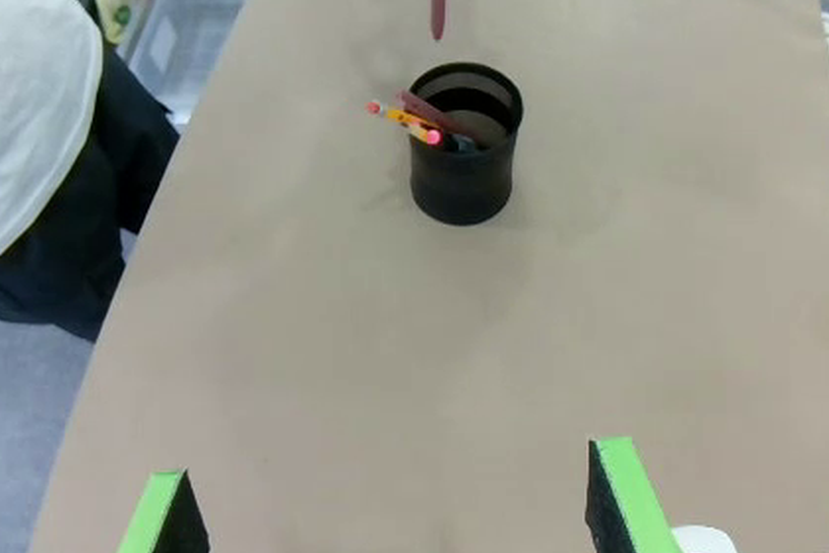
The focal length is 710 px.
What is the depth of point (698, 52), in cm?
61.3
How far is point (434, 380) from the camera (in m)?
0.508
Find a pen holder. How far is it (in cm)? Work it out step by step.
Location: (461, 189)
Opposite edges: (463, 225), (468, 64)
Size in pixels = sqrt((468 - 463)^2 + (225 - 64)^2) = 161 px
Actual size: about 12.3 cm
Distance = focal length * actual size / size in pixels = 710 * 12.3 / 161 = 54.2 cm
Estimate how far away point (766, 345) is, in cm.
49.5
